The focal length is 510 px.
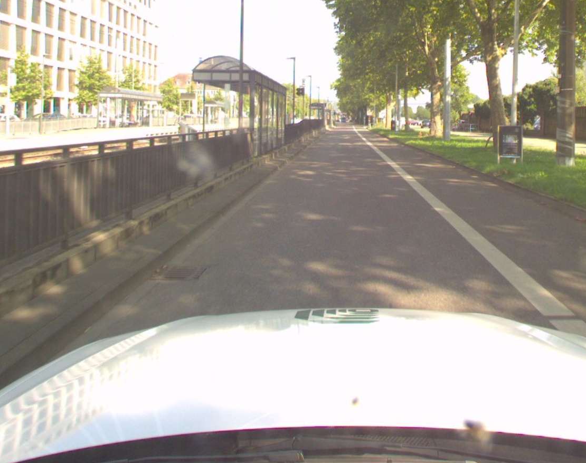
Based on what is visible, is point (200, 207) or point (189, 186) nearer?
point (200, 207)

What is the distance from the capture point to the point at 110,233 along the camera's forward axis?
18.5 feet

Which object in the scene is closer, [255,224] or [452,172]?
[255,224]

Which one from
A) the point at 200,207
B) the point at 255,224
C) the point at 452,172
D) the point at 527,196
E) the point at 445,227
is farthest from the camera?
the point at 452,172

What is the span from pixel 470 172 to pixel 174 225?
31.3ft

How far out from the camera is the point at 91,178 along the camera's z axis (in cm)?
538

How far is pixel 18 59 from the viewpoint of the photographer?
1832 inches

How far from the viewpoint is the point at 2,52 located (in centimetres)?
5276

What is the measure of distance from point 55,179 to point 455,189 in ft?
26.2

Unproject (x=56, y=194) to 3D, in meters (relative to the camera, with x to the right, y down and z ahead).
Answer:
(-2.09, -0.35, 4.76)

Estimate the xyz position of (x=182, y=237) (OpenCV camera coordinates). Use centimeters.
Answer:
(-133, 3, 660)

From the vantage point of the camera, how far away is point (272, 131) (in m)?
18.7

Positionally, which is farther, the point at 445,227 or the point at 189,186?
the point at 189,186

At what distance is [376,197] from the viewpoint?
9.86 m

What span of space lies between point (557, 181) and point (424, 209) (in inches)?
134

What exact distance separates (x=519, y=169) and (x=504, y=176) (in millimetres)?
736

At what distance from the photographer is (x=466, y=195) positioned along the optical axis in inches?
383

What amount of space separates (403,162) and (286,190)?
24.0 ft

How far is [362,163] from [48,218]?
42.2ft

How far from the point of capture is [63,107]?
65.8m

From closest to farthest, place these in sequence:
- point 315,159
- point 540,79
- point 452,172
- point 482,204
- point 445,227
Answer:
point 445,227 → point 482,204 → point 452,172 → point 315,159 → point 540,79

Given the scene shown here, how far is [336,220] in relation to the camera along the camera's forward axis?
7748 millimetres

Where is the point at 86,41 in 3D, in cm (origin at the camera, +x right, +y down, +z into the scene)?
(-2837, -2564, 6895)
